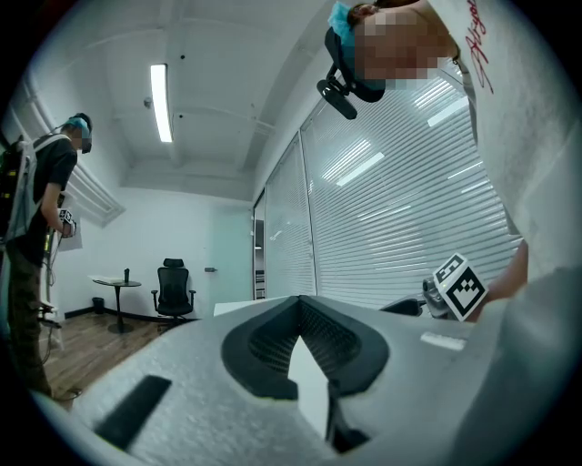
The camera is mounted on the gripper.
[INFO] the spot at [200, 206] camera distance: 8.3 feet
[INFO] distance from camera to the spot at [265, 160]: 8.3 feet
[INFO] camera range to the spot at [312, 136]: 3.7 feet
[INFO] the spot at [208, 148] distance from lens: 8.3 feet
[INFO] deeper object, the spot at [307, 184] vs the spot at [175, 265]: the spot at [175, 265]
[INFO] the spot at [200, 206] to the spot at [265, 160] dist: 5.4 feet
